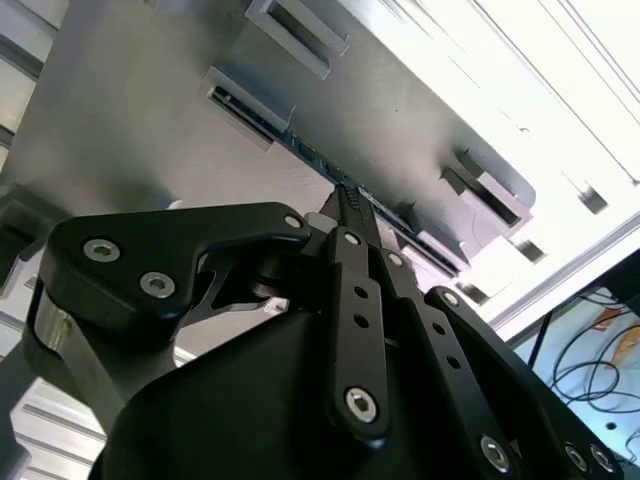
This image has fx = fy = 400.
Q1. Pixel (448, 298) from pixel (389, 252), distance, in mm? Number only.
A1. 24

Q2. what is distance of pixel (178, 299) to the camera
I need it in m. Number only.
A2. 0.075

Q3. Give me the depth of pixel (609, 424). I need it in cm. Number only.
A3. 144.9

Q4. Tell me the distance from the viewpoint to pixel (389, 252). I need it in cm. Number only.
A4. 13.1

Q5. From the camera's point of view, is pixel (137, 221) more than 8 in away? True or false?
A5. False.

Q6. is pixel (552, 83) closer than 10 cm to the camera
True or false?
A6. False.

